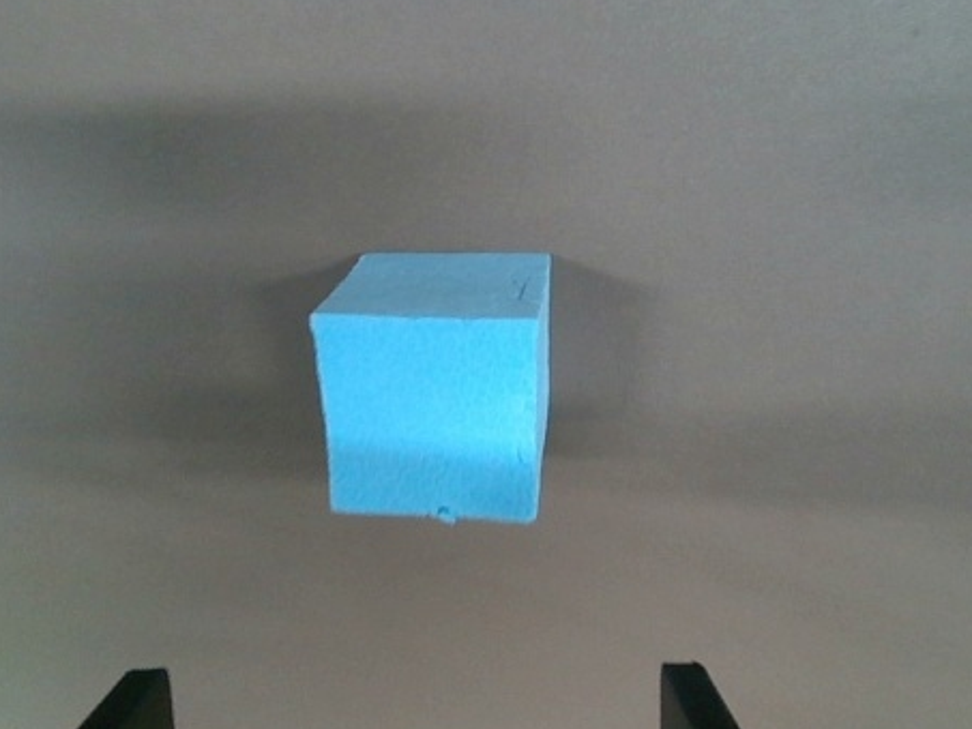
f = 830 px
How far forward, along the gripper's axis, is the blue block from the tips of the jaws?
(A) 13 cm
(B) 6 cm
(B)
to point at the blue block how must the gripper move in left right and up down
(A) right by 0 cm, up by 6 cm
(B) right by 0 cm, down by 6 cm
(A)
